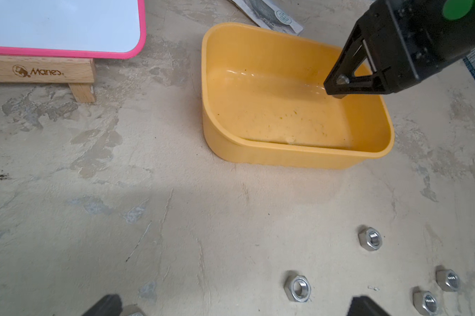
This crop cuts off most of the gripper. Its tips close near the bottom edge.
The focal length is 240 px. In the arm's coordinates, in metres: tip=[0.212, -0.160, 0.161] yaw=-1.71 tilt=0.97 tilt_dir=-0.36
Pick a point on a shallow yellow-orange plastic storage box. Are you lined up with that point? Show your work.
Shallow yellow-orange plastic storage box: at (272, 118)
Where the gripper would land if lowered vertically: (193, 304)
Error right in the picture ≈ 0.088 m
Error up in the picture ≈ 0.213 m
Picture right, in the arm's axes = (cos(yaw), sin(yaw)) = (cos(-1.71), sin(-1.71)) = (-0.139, -0.990)
Picture up, in the arm's axes = (-sin(yaw), cos(yaw)) = (0.990, -0.139)
Move = error right * picture right + error up * picture up = 0.088 * (-0.139, -0.990) + 0.213 * (0.990, -0.139) = (0.199, -0.117) m
Goal = tip + move = (0.212, -0.160) + (0.199, -0.117) = (0.411, -0.277) m
Distance to move = sqrt(0.199^2 + (-0.117)^2) = 0.231 m
Lined up (within 0.02 m)? 0.231 >= 0.02, so no
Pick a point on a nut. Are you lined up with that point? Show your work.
Nut: at (298, 288)
Where the gripper would land if lowered vertically: (193, 304)
Error right in the picture ≈ 0.108 m
Error up in the picture ≈ 0.013 m
Picture right, in the arm's axes = (cos(yaw), sin(yaw)) = (cos(-1.71), sin(-1.71)) = (-0.139, -0.990)
Picture up, in the arm's axes = (-sin(yaw), cos(yaw)) = (0.990, -0.139)
Move = error right * picture right + error up * picture up = 0.108 * (-0.139, -0.990) + 0.013 * (0.990, -0.139) = (-0.002, -0.109) m
Goal = tip + move = (0.212, -0.160) + (-0.002, -0.109) = (0.210, -0.269) m
Distance to move = sqrt((-0.002)^2 + (-0.109)^2) = 0.109 m
Lined up (within 0.02 m)? 0.109 >= 0.02, so no
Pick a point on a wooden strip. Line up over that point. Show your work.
Wooden strip: at (17, 72)
Where the gripper would land if lowered vertically: (193, 304)
Error right in the picture ≈ -0.170 m
Error up in the picture ≈ 0.168 m
Picture right, in the arm's axes = (cos(yaw), sin(yaw)) = (cos(-1.71), sin(-1.71)) = (-0.139, -0.990)
Picture up, in the arm's axes = (-sin(yaw), cos(yaw)) = (0.990, -0.139)
Move = error right * picture right + error up * picture up = -0.170 * (-0.139, -0.990) + 0.168 * (0.990, -0.139) = (0.190, 0.145) m
Goal = tip + move = (0.212, -0.160) + (0.190, 0.145) = (0.402, -0.015) m
Distance to move = sqrt(0.190^2 + 0.145^2) = 0.239 m
Lined up before moving (within 0.02 m)? 0.239 >= 0.02, so no
